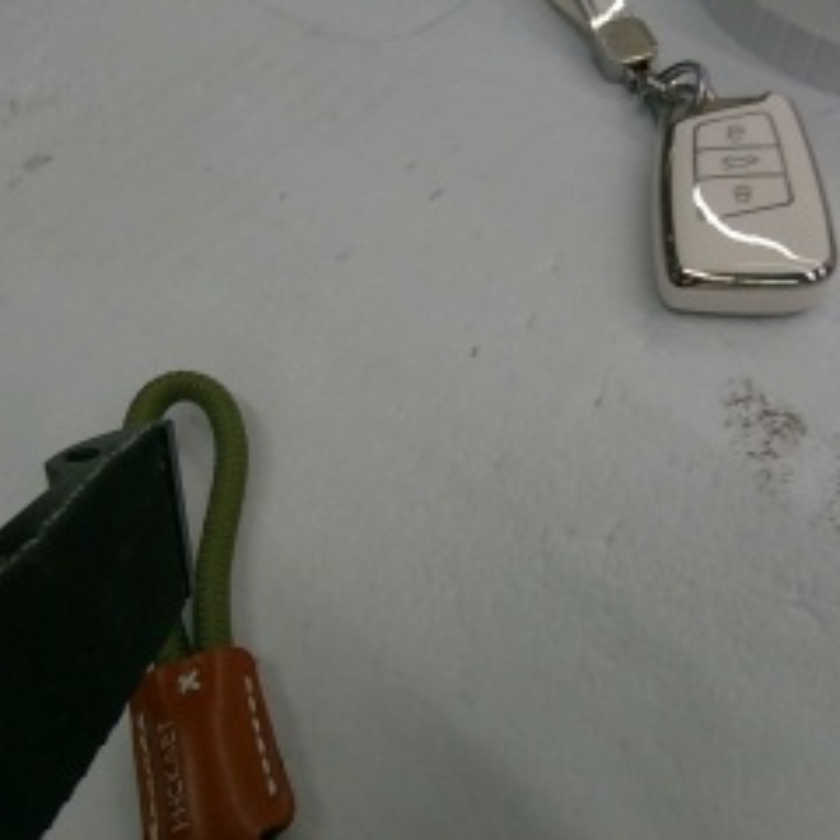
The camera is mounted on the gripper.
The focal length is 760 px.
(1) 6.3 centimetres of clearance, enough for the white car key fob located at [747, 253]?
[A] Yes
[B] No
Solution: [A]
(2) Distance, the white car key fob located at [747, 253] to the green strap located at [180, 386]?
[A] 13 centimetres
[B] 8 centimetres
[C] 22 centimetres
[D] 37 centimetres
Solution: [A]
